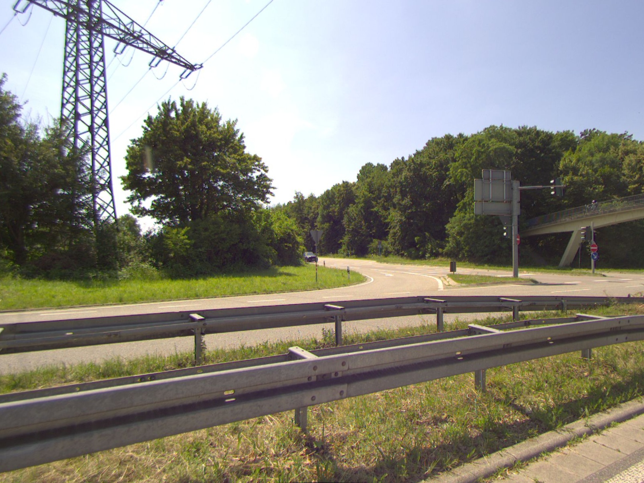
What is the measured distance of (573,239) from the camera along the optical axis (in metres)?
46.9

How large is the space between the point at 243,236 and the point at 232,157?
17.6 feet

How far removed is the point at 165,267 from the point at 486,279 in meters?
17.2

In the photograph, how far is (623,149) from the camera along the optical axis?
5466 centimetres

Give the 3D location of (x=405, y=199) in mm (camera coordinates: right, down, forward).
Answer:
(14277, -6880, 68275)

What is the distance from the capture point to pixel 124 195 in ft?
93.5

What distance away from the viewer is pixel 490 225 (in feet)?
171

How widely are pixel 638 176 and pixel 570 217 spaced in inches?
508

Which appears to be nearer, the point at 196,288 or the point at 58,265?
the point at 196,288

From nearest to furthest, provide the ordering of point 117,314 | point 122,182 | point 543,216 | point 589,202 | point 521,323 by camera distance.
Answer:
1. point 521,323
2. point 117,314
3. point 122,182
4. point 589,202
5. point 543,216

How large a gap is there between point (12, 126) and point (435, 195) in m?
67.7

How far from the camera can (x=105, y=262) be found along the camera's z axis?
20950 millimetres

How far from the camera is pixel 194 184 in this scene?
30.7 m

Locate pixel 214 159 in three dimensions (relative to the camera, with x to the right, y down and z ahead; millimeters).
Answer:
(-7079, -5188, 26149)

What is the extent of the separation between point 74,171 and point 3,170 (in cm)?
345

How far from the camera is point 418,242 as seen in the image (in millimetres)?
74213

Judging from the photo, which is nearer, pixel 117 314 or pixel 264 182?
pixel 117 314

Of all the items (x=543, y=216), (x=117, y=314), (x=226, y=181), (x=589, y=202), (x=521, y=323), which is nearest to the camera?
(x=521, y=323)

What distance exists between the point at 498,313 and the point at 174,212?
22.0 meters

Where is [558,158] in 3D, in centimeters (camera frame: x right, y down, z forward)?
(3150, -1063, 5265)

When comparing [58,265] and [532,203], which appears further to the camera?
[532,203]

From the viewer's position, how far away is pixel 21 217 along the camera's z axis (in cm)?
2088

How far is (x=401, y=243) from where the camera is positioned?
2844 inches
